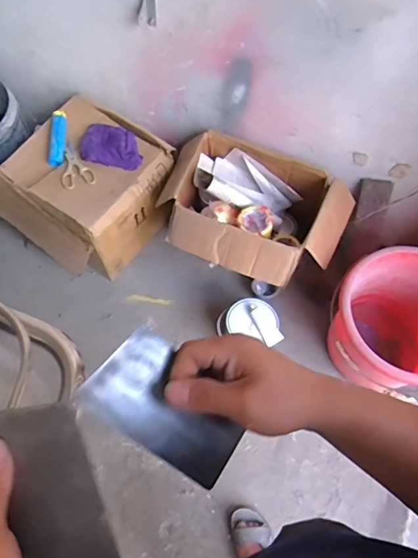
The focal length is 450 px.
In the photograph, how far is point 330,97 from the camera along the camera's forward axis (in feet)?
3.970

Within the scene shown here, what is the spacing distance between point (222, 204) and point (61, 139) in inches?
21.94

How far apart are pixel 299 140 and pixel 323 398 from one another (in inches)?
43.50

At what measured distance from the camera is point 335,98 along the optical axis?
1.208 meters

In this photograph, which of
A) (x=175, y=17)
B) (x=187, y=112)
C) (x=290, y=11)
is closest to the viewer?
(x=290, y=11)

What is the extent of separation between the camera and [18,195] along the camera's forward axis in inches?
53.74

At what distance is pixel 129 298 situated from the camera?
1560mm

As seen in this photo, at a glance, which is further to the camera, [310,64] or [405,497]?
[310,64]

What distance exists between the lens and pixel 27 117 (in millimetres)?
1753

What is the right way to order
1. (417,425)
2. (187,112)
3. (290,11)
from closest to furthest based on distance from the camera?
(417,425) < (290,11) < (187,112)

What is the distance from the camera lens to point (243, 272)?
133.0cm

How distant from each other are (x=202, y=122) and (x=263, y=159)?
0.233m

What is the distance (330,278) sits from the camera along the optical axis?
1.571 m

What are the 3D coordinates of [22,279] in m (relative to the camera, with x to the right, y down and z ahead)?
(-0.631, 0.003, 1.515)

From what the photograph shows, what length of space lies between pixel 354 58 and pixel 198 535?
1.283m

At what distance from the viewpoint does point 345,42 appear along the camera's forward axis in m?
1.083

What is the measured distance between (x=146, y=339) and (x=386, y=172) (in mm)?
1242

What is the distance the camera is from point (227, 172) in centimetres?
149.8

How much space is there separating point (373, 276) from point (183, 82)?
82.2 centimetres

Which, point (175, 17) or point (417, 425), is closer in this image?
point (417, 425)

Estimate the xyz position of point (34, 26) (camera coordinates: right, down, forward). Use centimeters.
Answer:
(-55.2, -79.4, 143.8)

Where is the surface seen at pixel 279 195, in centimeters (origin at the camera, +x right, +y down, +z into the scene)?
(22.6, -26.9, 147.9)

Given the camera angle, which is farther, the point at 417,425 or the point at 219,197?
the point at 219,197
